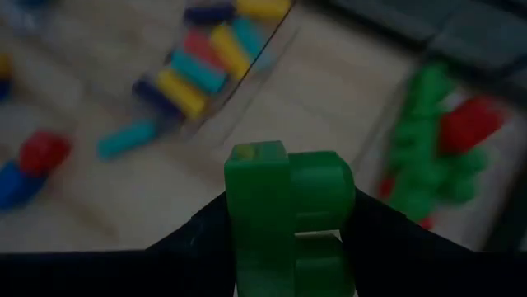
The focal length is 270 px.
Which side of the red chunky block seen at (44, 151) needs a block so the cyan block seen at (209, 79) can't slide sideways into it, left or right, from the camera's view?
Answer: Right
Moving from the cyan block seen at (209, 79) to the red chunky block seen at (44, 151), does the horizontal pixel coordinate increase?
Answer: No
